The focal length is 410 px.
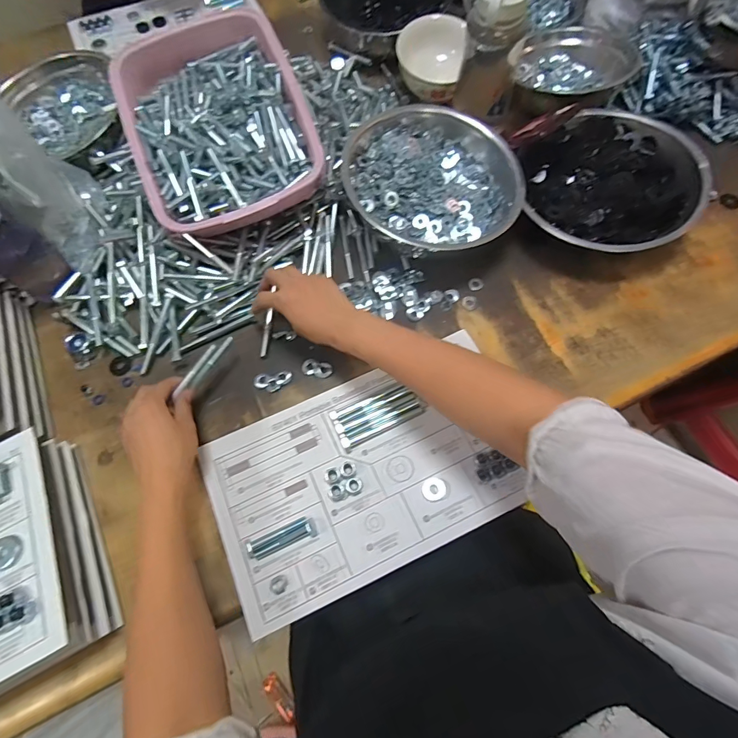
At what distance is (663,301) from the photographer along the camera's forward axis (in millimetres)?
582

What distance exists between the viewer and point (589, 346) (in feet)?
1.808

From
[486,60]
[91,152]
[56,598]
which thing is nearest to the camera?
[56,598]

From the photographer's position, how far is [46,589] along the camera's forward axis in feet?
1.252

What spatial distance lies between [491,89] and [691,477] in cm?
59.9

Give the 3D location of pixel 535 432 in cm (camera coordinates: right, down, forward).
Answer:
(13.3, 5.1, 33.0)

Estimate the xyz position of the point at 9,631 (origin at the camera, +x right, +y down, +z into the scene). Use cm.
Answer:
(-32.2, 23.5, 36.8)

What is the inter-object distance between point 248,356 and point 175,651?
1.086 ft

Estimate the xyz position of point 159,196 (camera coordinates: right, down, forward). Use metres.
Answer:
(-0.281, -0.231, 0.551)

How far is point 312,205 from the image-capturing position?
0.631 meters

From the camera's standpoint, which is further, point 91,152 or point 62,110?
point 62,110

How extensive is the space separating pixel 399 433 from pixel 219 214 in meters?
0.379

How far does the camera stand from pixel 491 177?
2.045 feet

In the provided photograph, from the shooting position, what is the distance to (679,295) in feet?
1.925

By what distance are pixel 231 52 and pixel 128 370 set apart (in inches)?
19.53

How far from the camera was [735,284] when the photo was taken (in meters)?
0.589

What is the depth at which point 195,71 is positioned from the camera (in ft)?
2.049

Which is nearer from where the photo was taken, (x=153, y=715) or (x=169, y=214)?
(x=153, y=715)

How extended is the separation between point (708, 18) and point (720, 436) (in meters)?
0.924

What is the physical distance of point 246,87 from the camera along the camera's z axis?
59.9cm

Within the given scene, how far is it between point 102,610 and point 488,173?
0.744m

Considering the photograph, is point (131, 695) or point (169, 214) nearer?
point (131, 695)

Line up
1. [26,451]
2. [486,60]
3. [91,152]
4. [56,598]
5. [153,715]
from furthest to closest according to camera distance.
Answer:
[91,152], [486,60], [26,451], [56,598], [153,715]
